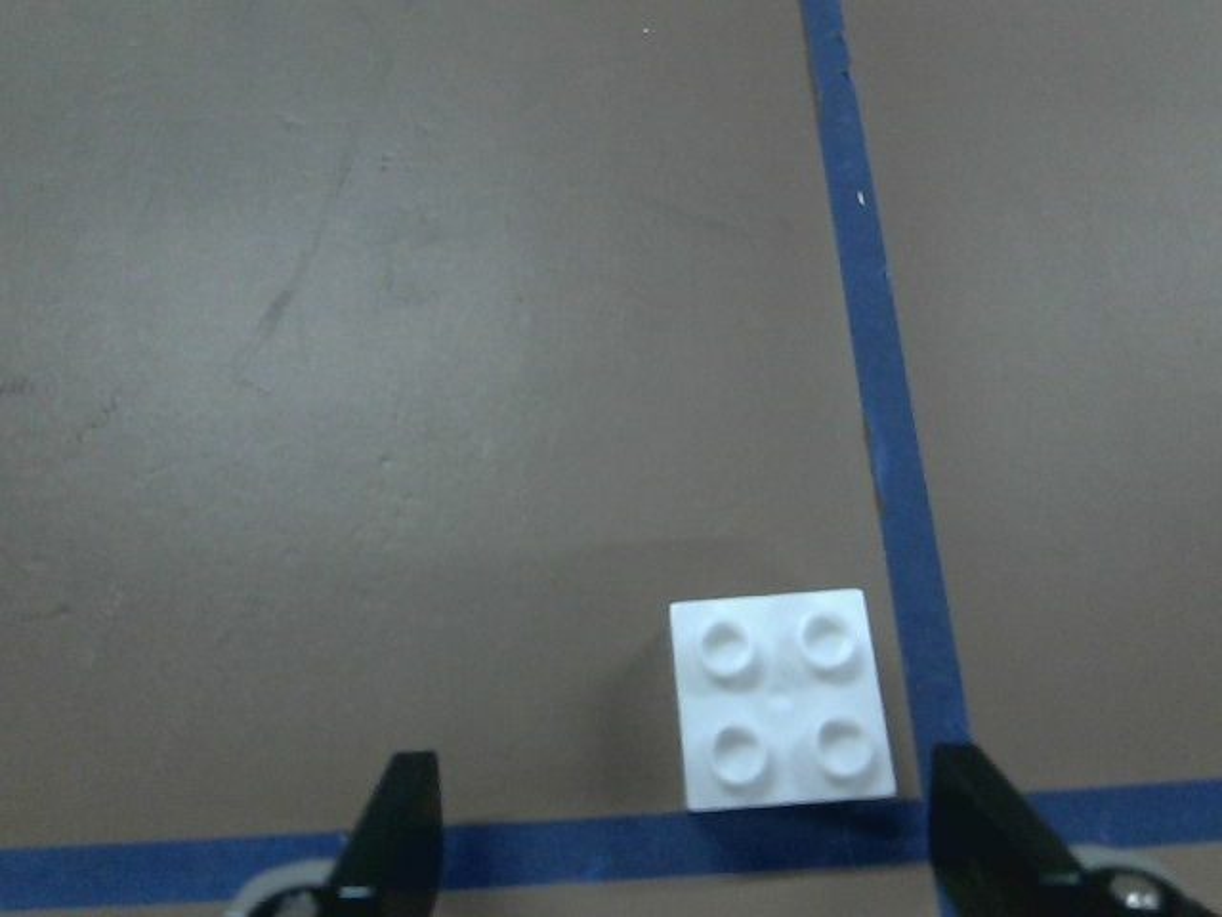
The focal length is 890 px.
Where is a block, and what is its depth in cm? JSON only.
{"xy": [783, 721], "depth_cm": 13.8}
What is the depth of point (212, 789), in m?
0.156
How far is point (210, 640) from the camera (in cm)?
16.5
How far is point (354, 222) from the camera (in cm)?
19.6
